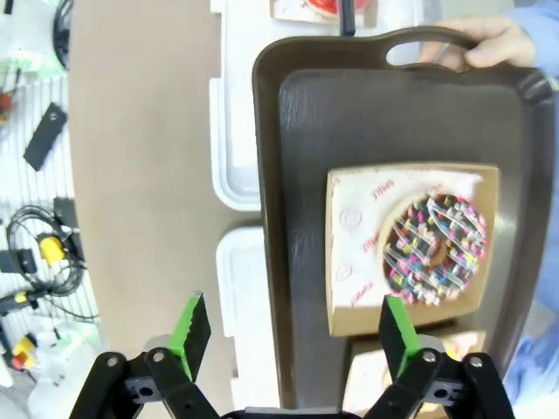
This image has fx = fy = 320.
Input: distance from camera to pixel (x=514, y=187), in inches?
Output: 9.8
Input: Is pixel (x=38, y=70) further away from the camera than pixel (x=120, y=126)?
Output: yes
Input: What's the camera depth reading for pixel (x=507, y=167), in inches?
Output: 9.6
